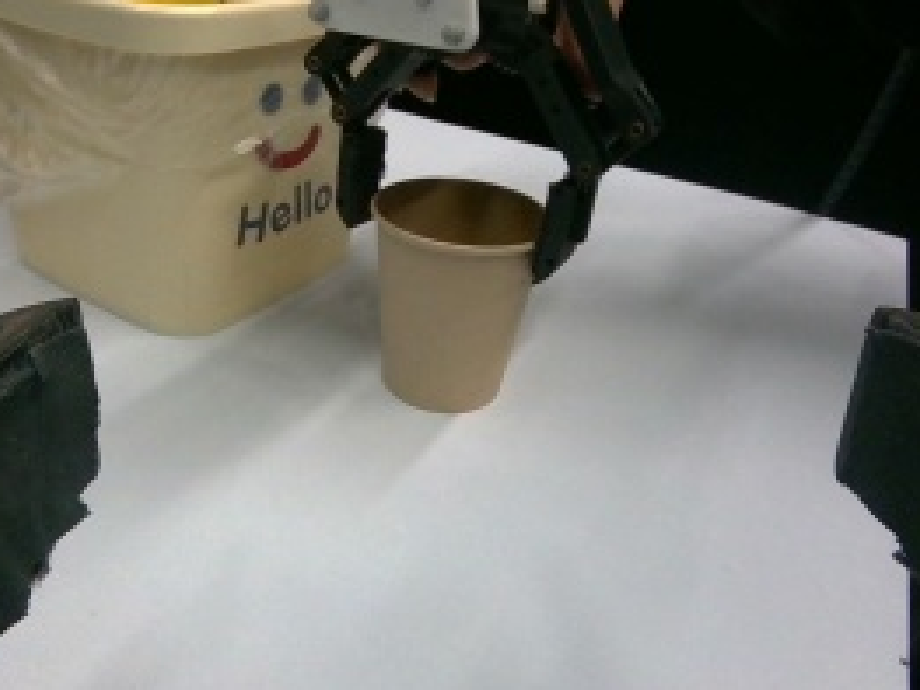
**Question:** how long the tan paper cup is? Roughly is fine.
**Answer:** Best guess, 101 mm.

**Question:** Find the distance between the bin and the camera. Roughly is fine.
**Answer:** It's 306 mm away.

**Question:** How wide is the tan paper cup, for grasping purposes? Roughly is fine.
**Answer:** Just about 58 mm.

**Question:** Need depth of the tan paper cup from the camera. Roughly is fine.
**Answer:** Somewhere near 343 mm.

